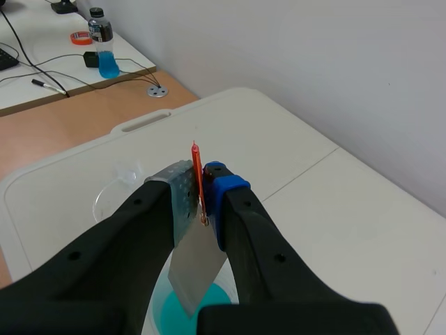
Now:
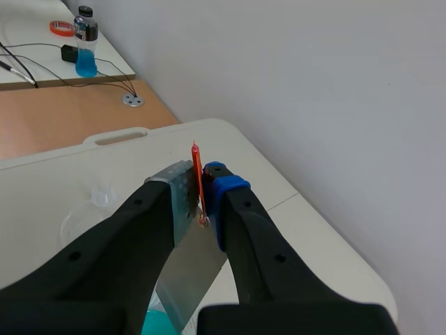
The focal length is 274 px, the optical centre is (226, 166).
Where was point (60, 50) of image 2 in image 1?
[83, 58]
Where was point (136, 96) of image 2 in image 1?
[159, 87]
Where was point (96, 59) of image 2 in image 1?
[117, 59]
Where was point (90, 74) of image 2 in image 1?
[113, 74]
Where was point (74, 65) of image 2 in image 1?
[97, 69]
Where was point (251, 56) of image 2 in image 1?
[264, 13]
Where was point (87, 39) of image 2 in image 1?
[103, 40]
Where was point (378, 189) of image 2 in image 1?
[434, 126]
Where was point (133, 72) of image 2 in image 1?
[153, 64]
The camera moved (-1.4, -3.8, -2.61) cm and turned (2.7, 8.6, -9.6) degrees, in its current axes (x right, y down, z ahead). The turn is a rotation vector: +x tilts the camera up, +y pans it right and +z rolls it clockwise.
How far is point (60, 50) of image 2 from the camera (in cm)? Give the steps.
Match in image 1: (83, 58)
Lens distortion: small
With the camera's turn undone = (83, 58) rotated by (-2.7, -8.6, 9.6) degrees = (51, 36)
Parallax in y = 36 − 50 = -14 px
Pixels from centre = 36 − 166 = -130 px
Depth = (focal length × move down − pixels from centre × move ahead) / parallax = (274 × (-3.8) − (-130) × (-2.61)) / (-14) = (-1041.2 − 339.3) / (-14) = -1380.5 / (-14) = 98.6 cm
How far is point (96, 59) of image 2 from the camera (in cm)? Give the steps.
Match in image 1: (117, 59)
Lens distortion: small
With the camera's turn undone = (117, 59) rotated by (-2.7, -8.6, 9.6) degrees = (89, 46)
Parallax in y = 46 − 59 = -13 px
Pixels from centre = 46 − 166 = -120 px
Depth = (focal length × move down − pixels from centre × move ahead) / parallax = (274 × (-3.8) − (-120) × (-2.61)) / (-13) = (-1041.2 − 313.2) / (-13) = -1354.4 / (-13) = 104.2 cm
